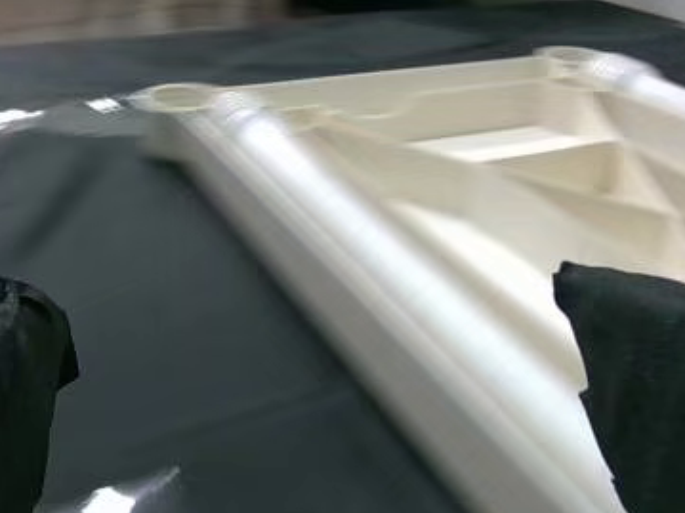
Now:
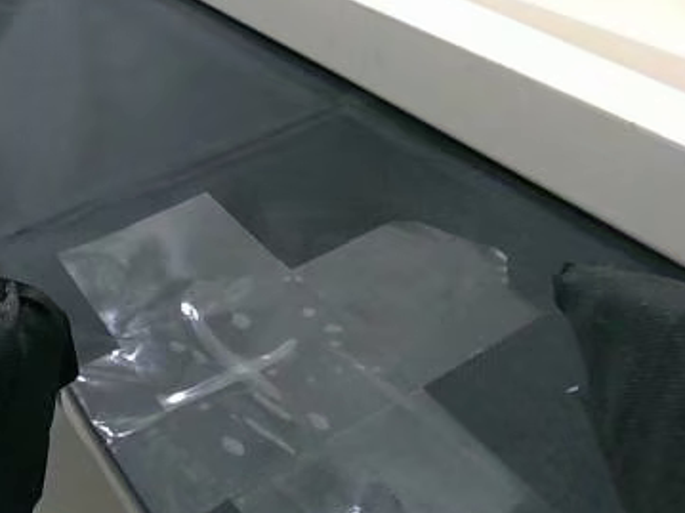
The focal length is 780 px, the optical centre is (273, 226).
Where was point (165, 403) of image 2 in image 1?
out of view
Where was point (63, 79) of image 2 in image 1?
[83, 304]
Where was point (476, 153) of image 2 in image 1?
[449, 487]
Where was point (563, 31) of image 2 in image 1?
[565, 369]
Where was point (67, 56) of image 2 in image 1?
[97, 275]
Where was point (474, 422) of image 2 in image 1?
out of view
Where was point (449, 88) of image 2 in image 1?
[430, 413]
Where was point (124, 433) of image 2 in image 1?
out of view
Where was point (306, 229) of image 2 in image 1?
out of view
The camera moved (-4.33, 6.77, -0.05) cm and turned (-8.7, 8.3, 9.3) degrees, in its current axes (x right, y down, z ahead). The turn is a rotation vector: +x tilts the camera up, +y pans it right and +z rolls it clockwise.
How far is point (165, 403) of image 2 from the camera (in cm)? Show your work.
Match in image 1: out of view, so can't triangulate
Estimated depth ≈ 19.9 cm
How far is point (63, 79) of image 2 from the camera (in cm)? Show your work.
Match in image 1: (83, 304)
Lens distortion: small
Without the rotation = (83, 304) rotated by (8.7, -8.3, -9.3) degrees = (-34, 227)
Shift in y = 227 − 79 = 148 px
Pixels from centre = 227 − 226 = 1 px
Depth = (focal length × move down − pixels from centre × move ahead) / shift = (780 × 6.77 − 1 × (-0.05)) / 148 = (5280.6 − (-0.05)) / 148 = 5280.65 / 148 = 35.7 cm
